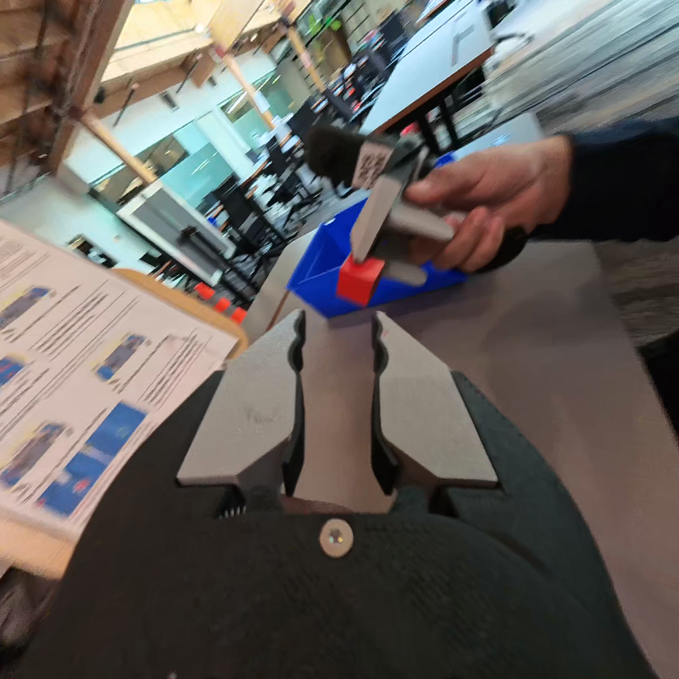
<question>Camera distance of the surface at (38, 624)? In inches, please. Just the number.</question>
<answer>67.6</answer>
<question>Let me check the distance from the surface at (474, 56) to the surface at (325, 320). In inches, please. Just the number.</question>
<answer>63.0</answer>
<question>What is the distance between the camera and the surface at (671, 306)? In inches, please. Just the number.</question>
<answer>35.5</answer>
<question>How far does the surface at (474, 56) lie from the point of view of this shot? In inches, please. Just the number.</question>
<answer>51.4</answer>
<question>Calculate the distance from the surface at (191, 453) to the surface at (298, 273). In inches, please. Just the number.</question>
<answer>19.2</answer>
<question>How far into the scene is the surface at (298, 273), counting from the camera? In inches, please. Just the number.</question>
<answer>20.9</answer>
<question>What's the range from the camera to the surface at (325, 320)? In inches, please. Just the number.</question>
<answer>22.0</answer>
